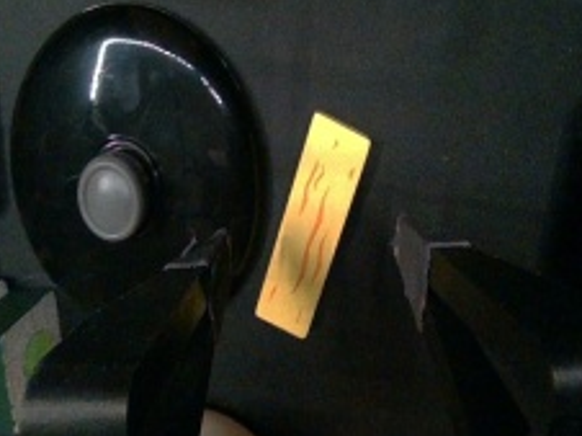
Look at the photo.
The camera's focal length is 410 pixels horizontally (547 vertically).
Operator: depth from camera for the black lid near column 124, row 166
Measure in cm. Round it. Number only.
Robot: 16
Operator: What's the depth to the flat yellow block near column 318, row 189 (cm)? Round it. Number only.
Robot: 18
